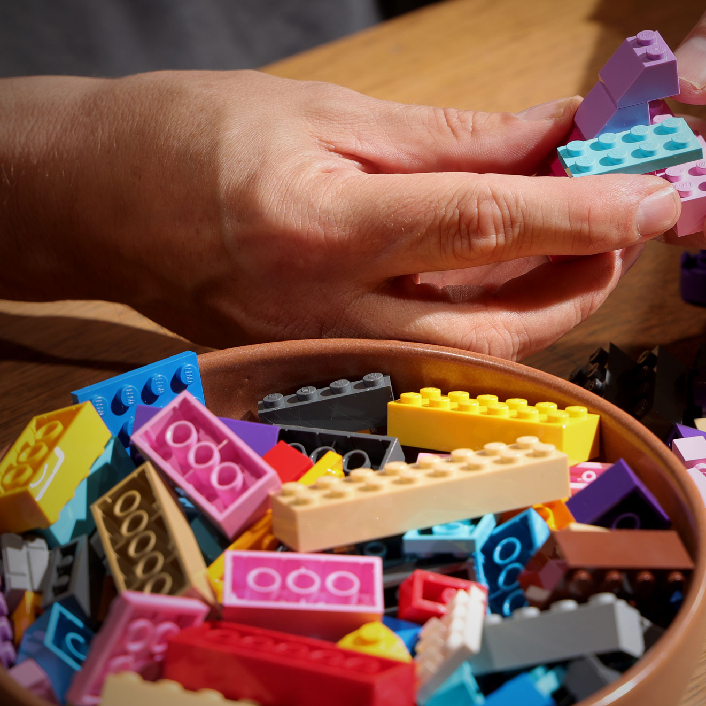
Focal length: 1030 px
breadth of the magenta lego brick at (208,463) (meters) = 0.016
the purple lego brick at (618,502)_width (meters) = 0.014
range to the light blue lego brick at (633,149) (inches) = 10.8
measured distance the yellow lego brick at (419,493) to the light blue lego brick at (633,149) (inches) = 4.7
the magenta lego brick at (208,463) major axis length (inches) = 1.2
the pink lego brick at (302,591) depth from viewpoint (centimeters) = 19.8
